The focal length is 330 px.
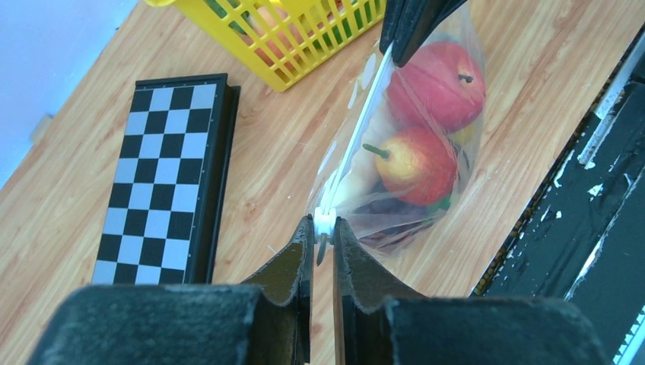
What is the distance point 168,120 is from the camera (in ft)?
1.50

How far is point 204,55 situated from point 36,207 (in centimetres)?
38.0

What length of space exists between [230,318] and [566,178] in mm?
411

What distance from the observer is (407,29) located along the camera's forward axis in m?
0.15

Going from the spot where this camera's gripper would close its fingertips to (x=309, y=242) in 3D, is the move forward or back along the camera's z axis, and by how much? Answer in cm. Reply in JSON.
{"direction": "back", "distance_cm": 3.8}

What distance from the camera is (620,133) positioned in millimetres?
342

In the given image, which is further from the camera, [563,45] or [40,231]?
[40,231]

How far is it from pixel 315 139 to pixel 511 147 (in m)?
0.23

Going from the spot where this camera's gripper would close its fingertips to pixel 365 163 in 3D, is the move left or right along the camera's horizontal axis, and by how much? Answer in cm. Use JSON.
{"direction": "right", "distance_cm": 2.4}

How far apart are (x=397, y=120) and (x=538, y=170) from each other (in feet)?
0.77

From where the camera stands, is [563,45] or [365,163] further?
[563,45]

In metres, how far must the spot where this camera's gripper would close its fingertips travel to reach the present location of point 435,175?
0.11

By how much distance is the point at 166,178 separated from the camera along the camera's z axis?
1.429 feet

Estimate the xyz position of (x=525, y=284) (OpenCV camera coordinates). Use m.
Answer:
(0.201, 0.101, 0.333)

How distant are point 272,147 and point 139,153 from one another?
0.19m

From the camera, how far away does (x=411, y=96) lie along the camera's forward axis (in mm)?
215

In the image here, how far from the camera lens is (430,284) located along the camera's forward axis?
35.7 centimetres

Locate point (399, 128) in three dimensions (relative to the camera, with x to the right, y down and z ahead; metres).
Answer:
(0.046, -0.037, 0.213)

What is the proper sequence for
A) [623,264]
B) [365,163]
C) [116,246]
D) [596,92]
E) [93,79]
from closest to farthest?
[365,163] → [623,264] → [596,92] → [116,246] → [93,79]

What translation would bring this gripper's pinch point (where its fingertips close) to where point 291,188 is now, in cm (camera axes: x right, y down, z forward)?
(-4.6, -1.3, 27.6)

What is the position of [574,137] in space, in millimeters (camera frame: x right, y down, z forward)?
(268, -53, 353)

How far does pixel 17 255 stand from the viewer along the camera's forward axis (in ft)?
1.73

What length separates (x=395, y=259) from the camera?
373mm

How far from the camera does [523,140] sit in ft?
1.20

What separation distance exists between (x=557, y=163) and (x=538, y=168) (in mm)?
20

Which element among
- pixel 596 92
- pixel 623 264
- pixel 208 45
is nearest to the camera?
pixel 623 264
